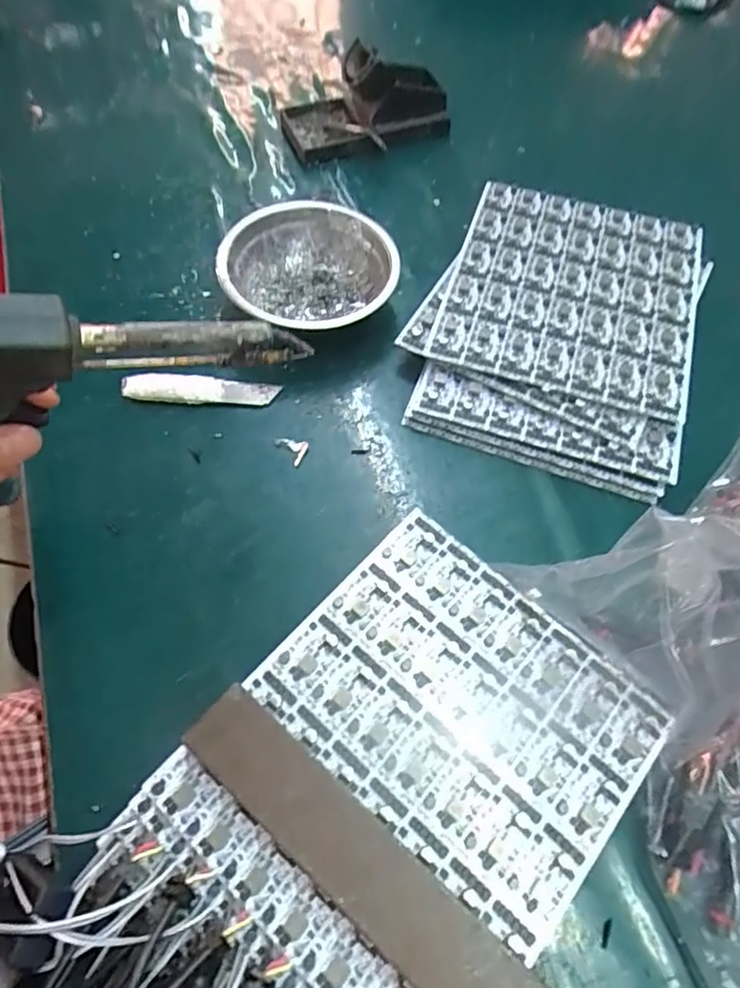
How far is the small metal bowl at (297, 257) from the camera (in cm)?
43.7
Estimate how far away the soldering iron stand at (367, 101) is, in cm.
52.2
